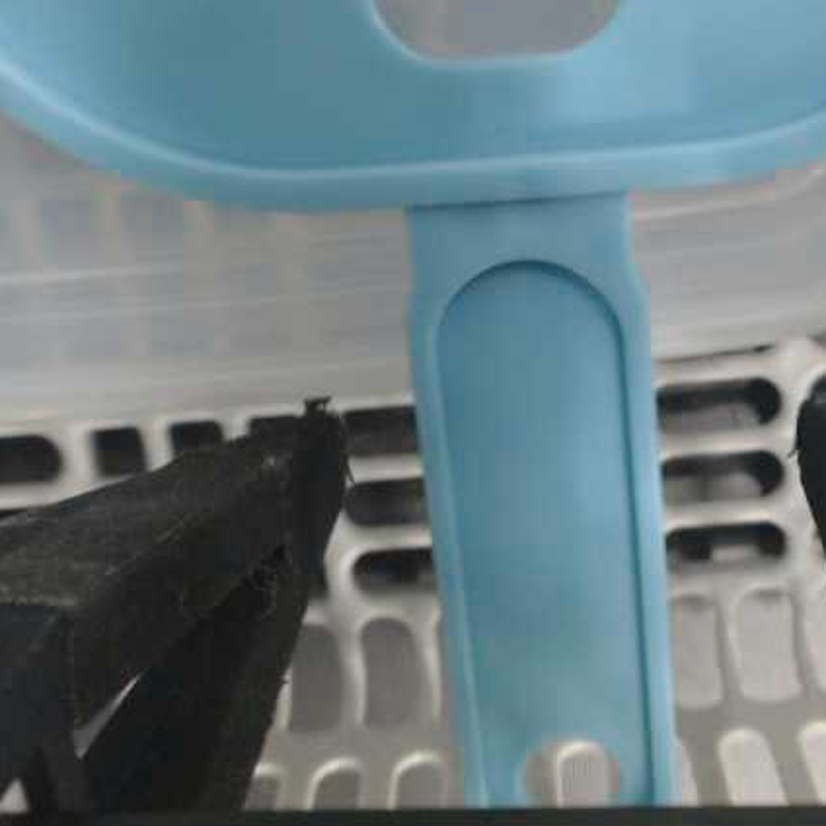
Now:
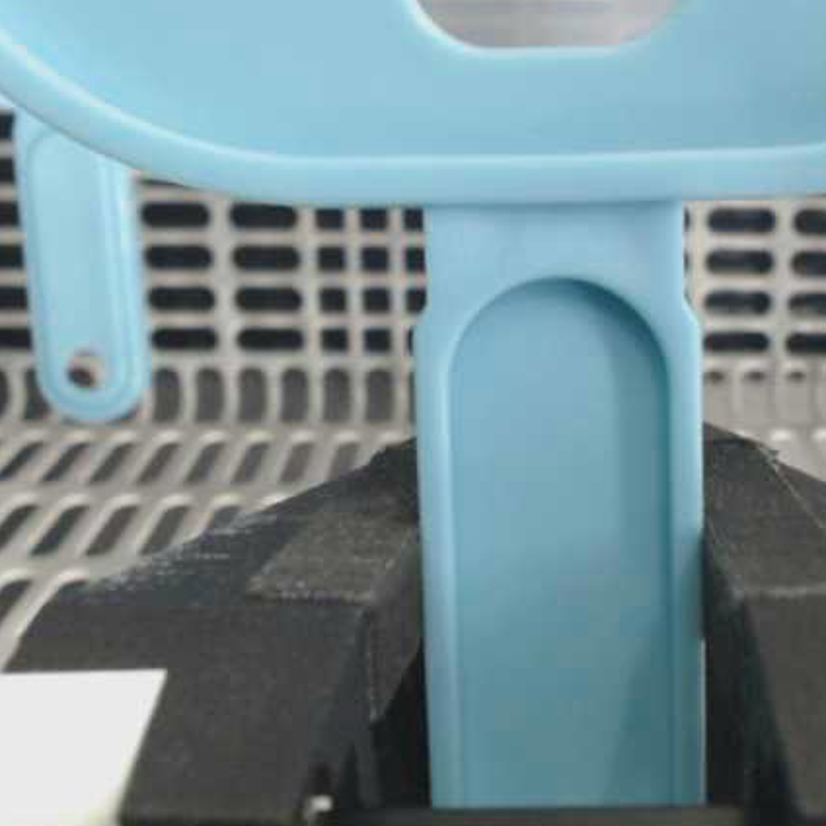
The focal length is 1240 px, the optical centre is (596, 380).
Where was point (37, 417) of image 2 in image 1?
out of view
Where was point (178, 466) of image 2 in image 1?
out of view
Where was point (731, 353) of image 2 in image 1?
out of view
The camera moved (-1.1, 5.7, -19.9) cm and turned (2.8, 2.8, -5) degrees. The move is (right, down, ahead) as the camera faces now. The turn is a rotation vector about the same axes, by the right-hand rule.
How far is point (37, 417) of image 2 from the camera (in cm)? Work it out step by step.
Match in image 1: out of view, so can't triangulate
Depth: about 41.2 cm
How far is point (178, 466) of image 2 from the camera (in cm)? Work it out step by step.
Match in image 1: out of view, so can't triangulate
Depth: about 39.5 cm
